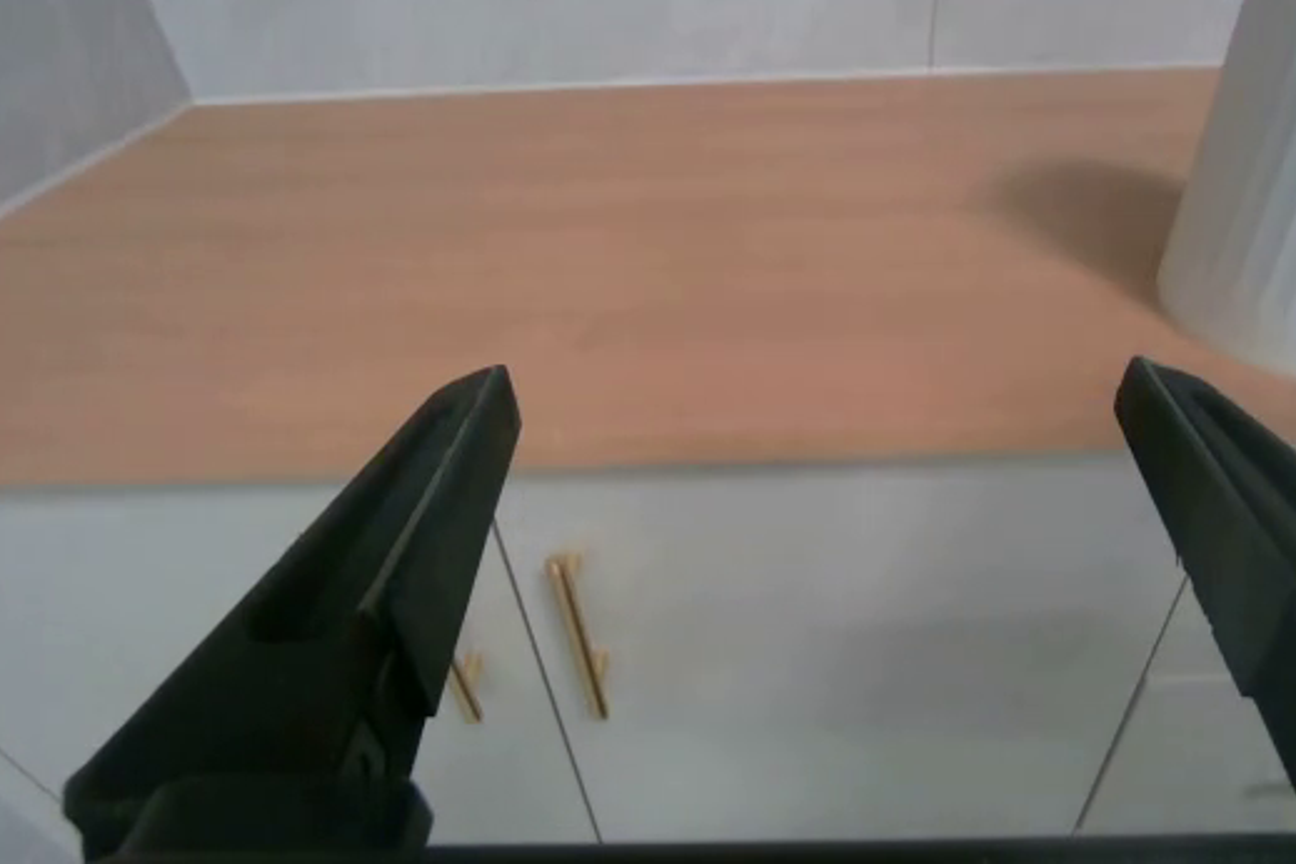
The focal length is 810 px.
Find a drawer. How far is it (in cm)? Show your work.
Pixel: (877, 628)
Edge pixels: (544, 662), (1151, 643)
Size in pixels = sqrt((1151 - 544)^2 + (662 - 643)^2) = 607 px
True size ≈ 36.0 cm
Depth = focal length * true size / size in pixels = 810 * 36.0 / 607 = 48.0 cm
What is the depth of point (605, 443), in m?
0.35
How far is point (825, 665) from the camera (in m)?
0.48
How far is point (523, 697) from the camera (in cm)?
50.8
